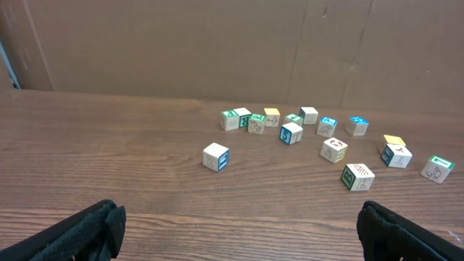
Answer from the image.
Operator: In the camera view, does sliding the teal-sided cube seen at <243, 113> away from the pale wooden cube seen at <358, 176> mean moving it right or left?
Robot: Left
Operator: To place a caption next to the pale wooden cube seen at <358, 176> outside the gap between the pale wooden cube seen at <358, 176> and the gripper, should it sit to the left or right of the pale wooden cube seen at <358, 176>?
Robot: Right
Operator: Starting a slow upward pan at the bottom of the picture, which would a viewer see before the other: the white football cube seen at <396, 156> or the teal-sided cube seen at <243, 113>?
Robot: The white football cube
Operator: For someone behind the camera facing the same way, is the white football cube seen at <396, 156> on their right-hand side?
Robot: Yes
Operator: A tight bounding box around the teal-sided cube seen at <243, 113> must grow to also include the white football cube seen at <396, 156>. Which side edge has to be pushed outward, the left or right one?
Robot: Right
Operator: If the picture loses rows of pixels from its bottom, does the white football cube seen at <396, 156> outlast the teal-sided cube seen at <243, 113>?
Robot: No
